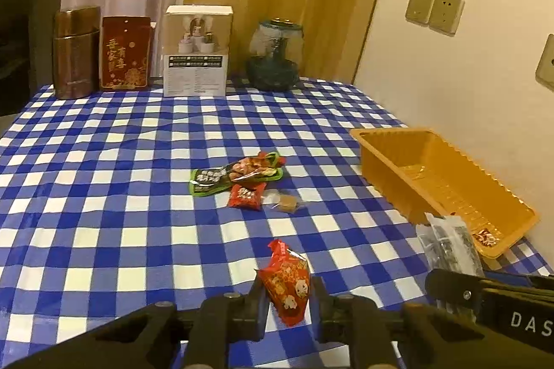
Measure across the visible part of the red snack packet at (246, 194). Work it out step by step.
True span ≈ 3.6 cm
Endpoints: (230, 192), (261, 196)
Span in the image = sqrt((261 - 230)^2 + (196 - 192)^2) = 31 px
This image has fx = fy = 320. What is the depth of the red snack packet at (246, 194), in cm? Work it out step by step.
Depth = focal length * true span / span in the image = 320 * 3.6 / 31 = 37.2 cm
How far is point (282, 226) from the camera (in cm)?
35.7
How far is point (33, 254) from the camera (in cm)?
24.1
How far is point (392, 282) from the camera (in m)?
0.32
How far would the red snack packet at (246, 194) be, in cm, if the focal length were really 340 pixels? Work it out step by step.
Depth = focal length * true span / span in the image = 340 * 3.6 / 31 = 39.5 cm
